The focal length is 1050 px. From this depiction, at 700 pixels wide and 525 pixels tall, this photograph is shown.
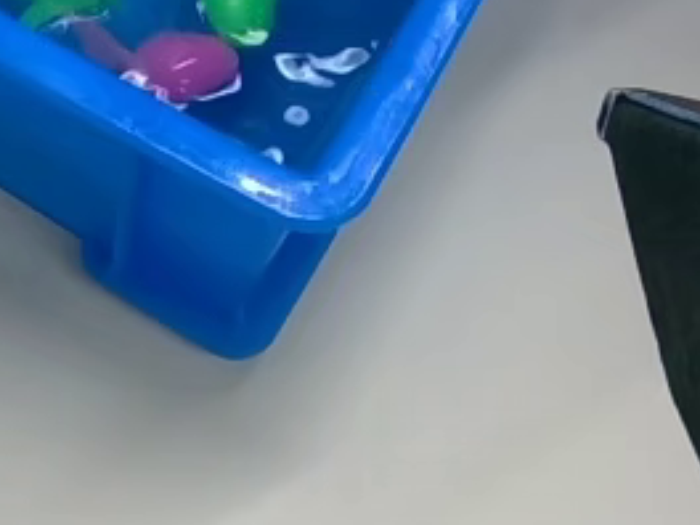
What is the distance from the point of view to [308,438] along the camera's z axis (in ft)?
0.78

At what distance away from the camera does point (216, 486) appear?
0.750 ft

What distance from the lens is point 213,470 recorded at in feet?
0.75

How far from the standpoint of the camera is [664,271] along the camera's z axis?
93mm

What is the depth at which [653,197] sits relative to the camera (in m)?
0.10

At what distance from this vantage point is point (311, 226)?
0.580 ft
